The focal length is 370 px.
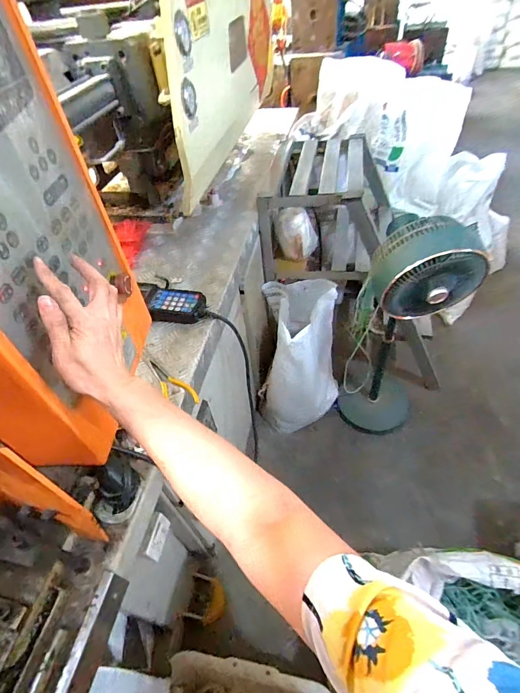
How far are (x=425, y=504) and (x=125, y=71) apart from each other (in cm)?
157.0

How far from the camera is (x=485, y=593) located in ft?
2.955

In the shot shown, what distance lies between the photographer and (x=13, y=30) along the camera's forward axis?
0.367m

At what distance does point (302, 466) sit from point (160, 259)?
991 mm

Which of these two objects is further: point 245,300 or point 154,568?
point 245,300

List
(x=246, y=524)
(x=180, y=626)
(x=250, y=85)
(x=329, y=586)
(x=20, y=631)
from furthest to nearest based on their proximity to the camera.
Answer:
1. (x=250, y=85)
2. (x=180, y=626)
3. (x=20, y=631)
4. (x=246, y=524)
5. (x=329, y=586)

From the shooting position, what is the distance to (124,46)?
825mm

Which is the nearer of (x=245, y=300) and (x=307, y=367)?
(x=245, y=300)

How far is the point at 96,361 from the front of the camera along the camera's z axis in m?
0.362

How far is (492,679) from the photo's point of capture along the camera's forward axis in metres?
0.196

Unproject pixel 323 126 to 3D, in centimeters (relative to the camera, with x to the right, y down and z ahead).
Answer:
(25.9, -89.8, 148.9)

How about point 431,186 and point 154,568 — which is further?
point 431,186

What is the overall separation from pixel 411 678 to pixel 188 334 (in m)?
0.750

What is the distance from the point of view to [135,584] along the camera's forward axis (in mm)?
852

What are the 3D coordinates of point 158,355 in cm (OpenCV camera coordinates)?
(-23.1, 2.1, 83.5)

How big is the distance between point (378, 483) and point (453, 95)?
4.762ft

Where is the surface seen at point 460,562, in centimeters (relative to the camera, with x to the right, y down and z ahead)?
(44.1, 47.6, 80.6)

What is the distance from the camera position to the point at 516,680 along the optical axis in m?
0.194

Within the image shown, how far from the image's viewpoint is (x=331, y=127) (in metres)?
1.441

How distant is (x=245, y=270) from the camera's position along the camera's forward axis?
1118 millimetres

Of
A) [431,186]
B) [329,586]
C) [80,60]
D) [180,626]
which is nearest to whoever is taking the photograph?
[329,586]

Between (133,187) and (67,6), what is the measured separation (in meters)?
0.406

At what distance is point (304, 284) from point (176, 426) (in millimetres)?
1105
